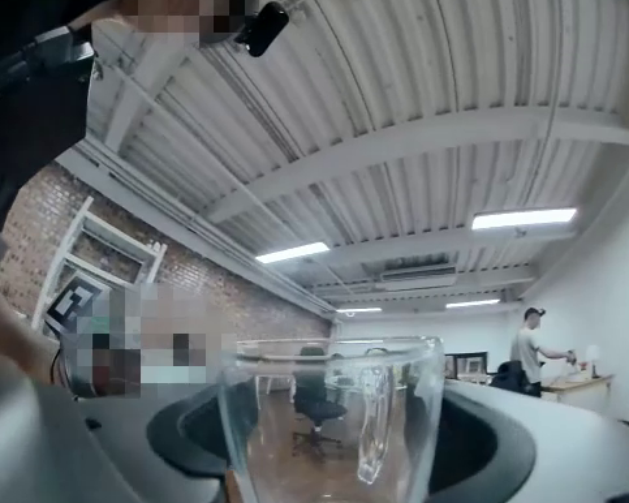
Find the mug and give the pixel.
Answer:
(334, 459)

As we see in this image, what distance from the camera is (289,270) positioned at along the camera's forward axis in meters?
4.06

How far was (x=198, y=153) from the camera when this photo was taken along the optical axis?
2026 millimetres

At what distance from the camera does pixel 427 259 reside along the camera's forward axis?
3.35 meters

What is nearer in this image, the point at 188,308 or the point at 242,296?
the point at 188,308

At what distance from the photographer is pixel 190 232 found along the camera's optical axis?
2853 millimetres

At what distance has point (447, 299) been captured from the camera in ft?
13.64

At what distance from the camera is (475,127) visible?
112.8 centimetres

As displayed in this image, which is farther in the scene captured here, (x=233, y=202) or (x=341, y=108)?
(x=233, y=202)

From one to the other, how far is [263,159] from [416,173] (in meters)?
1.64

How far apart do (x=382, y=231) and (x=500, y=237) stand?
1.74 metres

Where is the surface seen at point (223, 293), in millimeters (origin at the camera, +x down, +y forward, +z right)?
(695, 3201, -1576)

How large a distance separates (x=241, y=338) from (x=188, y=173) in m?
2.77

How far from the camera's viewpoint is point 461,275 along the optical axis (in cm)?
359.4

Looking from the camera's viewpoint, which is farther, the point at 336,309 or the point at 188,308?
the point at 336,309

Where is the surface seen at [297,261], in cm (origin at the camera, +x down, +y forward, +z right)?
(18.6, 383.5, -33.1)

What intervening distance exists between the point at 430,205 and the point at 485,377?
532.3 centimetres

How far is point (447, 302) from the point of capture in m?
4.11
